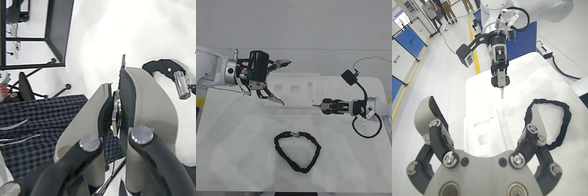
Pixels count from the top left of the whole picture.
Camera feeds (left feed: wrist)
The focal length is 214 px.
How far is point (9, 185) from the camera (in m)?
0.070
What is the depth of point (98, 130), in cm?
9.6
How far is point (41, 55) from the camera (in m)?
2.662
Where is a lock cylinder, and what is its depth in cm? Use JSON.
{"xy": [181, 85], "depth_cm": 35.5}
